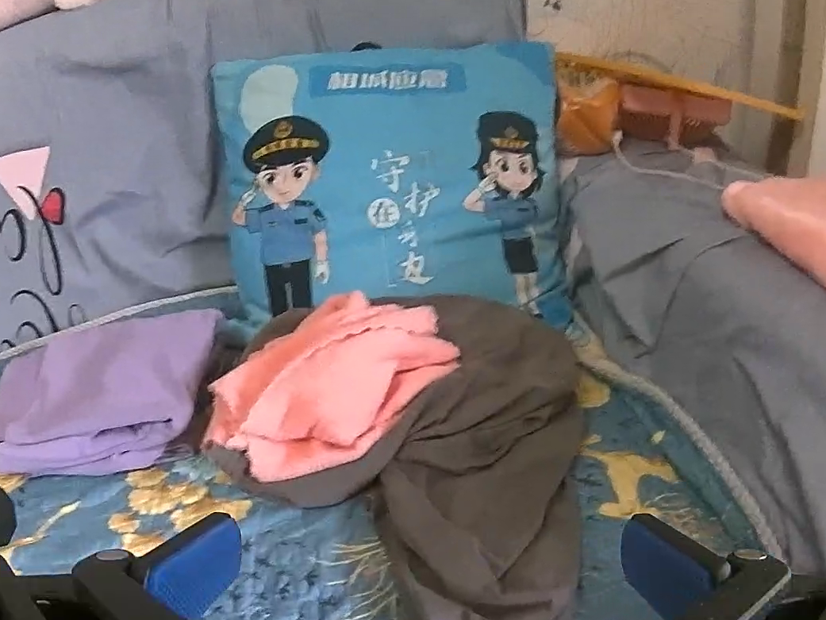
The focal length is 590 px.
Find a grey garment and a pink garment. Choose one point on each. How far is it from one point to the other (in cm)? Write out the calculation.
Grey garment: at (478, 524), depth ≈ 40.7 cm
Pink garment: at (311, 402), depth ≈ 44.7 cm
Offset in the image plane ≈ 15.2 cm
Depth offset = 44.7 - 40.7 = 4.0 cm
Straight-line distance = √(offset in the image plane² + depth offset²) = √(15.2² + 4.0²) = 15.7 cm
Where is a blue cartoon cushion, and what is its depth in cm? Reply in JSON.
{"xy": [382, 173], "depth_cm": 60.4}
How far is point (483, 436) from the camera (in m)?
0.461
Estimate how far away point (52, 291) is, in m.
0.663
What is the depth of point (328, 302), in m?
0.509
